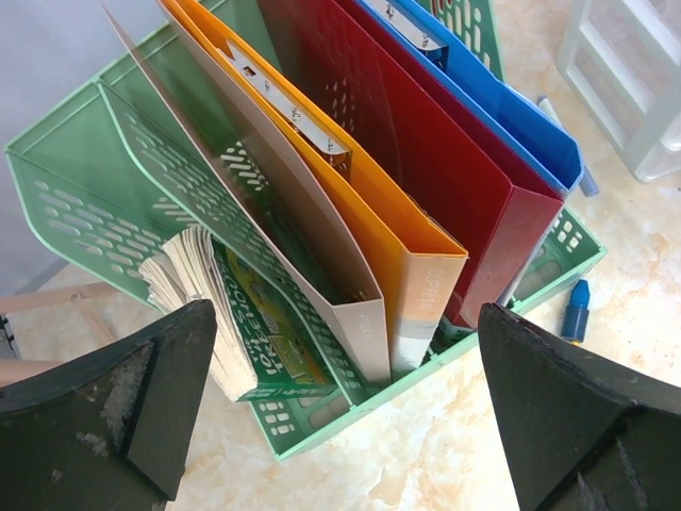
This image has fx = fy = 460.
How far is the point at (531, 228) away from the green file rack at (70, 202) (centimetres)?
Answer:
32.3 cm.
How far is the green file rack at (70, 202) from where the picture was taken (centimetres)?
Answer:
34.4 cm.
How far into the scene is the point at (152, 225), counting from the camera (centimetres)?
Answer:
44.7 cm.
Please tell me the depth of the point at (308, 125) as seen from the camera. Answer in centimetres.
Answer:
20.9 cm.
